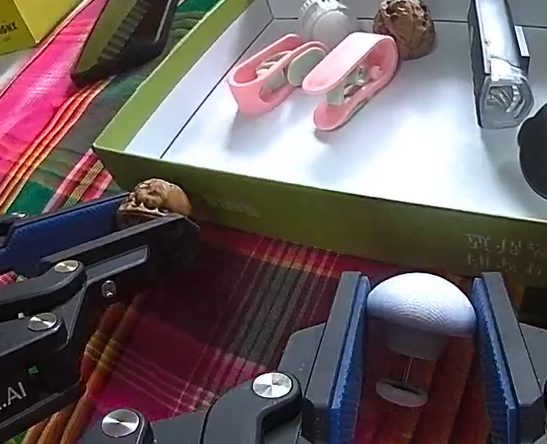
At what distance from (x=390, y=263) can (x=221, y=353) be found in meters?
0.066

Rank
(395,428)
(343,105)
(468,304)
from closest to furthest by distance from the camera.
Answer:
(468,304) → (395,428) → (343,105)

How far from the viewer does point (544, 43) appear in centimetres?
20.0

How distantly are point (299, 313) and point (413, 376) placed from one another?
57mm

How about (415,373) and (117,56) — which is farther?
(117,56)

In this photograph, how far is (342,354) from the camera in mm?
94

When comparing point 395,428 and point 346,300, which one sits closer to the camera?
point 346,300

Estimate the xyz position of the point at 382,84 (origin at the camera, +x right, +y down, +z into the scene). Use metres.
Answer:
(0.047, -0.061, 0.214)

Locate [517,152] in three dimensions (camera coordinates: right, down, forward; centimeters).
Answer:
(9.0, -2.5, 17.2)

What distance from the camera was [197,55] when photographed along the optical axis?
0.804 feet

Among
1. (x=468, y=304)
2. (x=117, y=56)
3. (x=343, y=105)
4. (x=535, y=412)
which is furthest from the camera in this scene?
(x=117, y=56)

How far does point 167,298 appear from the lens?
19.3cm

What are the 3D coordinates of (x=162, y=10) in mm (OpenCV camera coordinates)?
(-87, -147, 338)

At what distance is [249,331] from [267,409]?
91mm

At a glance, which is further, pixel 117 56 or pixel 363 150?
pixel 117 56

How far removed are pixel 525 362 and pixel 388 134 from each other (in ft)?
0.447

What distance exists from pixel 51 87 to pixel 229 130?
0.658 feet

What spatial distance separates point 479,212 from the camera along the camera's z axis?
0.122 meters

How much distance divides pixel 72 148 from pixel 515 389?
0.274 m

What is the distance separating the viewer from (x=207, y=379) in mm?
166

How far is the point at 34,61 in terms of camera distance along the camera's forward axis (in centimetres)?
40.3

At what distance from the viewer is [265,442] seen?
0.255 ft

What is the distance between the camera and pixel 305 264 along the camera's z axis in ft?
0.588
